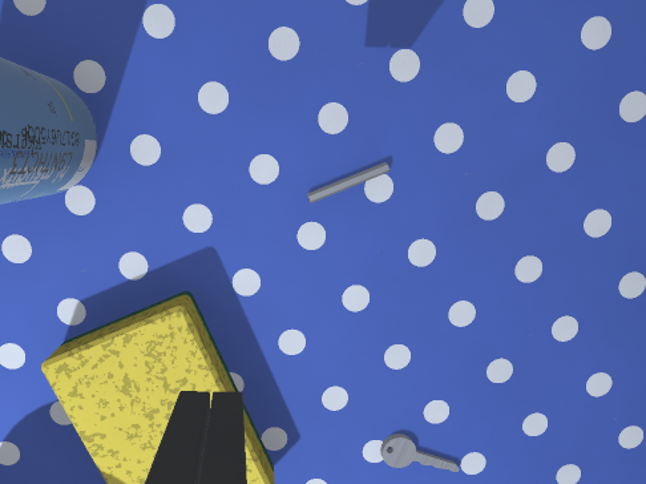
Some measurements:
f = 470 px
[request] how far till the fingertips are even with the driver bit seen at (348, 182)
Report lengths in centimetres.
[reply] Around 11.3 centimetres.
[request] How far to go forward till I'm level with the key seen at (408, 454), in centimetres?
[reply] Around 10.9 centimetres.
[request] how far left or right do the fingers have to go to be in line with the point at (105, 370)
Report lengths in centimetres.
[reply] Left: 5.7 centimetres.
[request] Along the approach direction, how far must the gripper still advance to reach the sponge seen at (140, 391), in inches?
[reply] Around 3.4 inches.
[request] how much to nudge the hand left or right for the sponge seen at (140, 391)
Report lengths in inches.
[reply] Left: 1.6 inches.
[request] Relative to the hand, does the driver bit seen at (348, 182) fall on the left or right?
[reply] Right.
